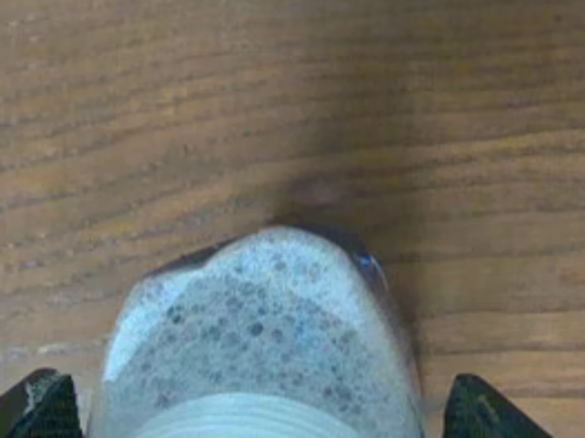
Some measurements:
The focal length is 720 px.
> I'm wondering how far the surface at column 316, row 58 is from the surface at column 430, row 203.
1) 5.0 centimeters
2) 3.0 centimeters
1)
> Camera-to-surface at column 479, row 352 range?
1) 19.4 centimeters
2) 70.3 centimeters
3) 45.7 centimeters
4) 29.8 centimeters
1)
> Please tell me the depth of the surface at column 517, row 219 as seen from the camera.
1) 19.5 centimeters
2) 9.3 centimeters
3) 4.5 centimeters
1)
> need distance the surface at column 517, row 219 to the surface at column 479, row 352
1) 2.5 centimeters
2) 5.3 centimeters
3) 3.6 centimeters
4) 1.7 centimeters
3)
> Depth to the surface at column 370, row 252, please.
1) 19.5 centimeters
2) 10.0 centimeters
1)
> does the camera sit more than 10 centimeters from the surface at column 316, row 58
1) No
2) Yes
2)
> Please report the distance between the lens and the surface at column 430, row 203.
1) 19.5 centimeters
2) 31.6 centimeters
1)
